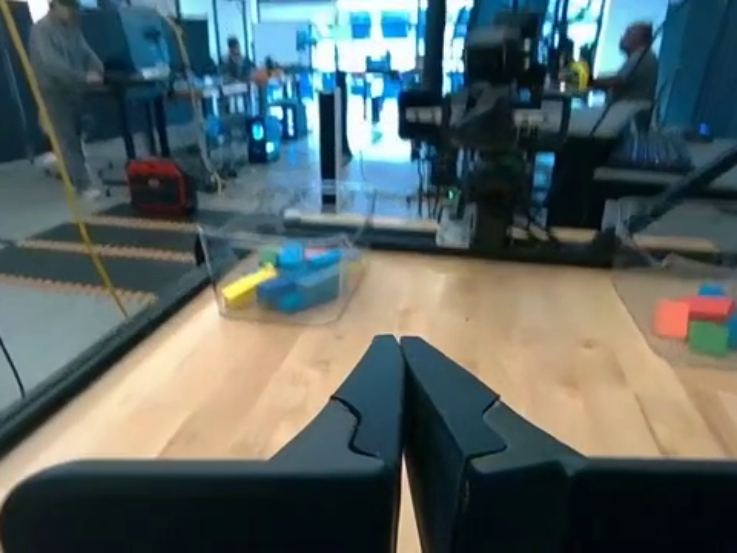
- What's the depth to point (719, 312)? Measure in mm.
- 496 millimetres
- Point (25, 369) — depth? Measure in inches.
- 77.9 inches
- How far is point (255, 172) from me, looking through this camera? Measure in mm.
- 4781 millimetres
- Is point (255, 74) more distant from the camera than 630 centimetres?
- no
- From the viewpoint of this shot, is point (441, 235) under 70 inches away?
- yes
